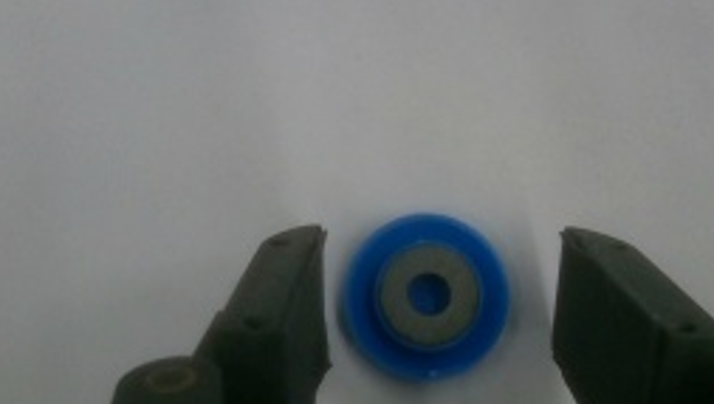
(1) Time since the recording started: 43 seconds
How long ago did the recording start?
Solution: The recording started 43 seconds ago.
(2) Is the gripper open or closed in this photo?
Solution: The gripper is open, with a clear gap between its two jaws.
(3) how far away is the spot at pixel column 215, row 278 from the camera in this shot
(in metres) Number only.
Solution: 0.115
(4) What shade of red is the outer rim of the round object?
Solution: The outer rim isn't red at all; it is bright blue.
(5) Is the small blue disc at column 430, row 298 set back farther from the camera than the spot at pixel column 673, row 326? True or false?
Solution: true
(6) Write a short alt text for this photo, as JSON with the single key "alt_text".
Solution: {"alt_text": "A round blue object with a grey ring in its centre lies on a pale surface between two dark gripper jaws."}
